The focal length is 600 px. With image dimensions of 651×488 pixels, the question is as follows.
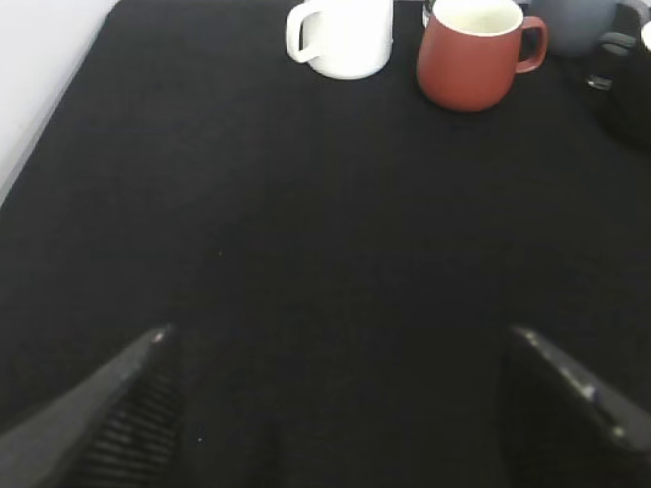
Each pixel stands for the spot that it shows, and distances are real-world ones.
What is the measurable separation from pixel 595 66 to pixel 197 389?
43.7cm

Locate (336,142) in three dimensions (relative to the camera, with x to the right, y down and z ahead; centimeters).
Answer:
(0.9, -8.8, 51.2)

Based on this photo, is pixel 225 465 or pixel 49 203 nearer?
pixel 225 465

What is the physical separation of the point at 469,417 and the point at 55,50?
0.500 m

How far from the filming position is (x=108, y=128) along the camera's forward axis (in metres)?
0.518

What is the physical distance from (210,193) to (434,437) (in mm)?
245

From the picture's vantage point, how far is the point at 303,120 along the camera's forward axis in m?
0.530

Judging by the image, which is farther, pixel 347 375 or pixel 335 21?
pixel 335 21

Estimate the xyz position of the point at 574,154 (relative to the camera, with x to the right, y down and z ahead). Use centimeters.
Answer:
(21.0, -7.6, 50.6)

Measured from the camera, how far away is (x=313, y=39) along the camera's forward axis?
1.832 ft

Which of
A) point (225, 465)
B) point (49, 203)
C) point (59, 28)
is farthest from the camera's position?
point (59, 28)

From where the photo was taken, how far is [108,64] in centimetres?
58.1

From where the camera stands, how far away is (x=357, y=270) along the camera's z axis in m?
0.425

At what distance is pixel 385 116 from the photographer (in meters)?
0.536

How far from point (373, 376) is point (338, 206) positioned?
0.143m

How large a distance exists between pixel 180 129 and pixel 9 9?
0.174m

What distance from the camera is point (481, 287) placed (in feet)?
1.368

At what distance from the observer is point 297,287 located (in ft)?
1.362

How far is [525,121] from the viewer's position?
0.533m

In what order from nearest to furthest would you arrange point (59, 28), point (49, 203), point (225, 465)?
point (225, 465) → point (49, 203) → point (59, 28)

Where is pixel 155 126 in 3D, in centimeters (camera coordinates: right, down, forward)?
(-14.8, -10.3, 52.1)

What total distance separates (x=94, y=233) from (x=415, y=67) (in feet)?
1.111

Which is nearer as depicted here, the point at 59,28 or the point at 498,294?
the point at 498,294
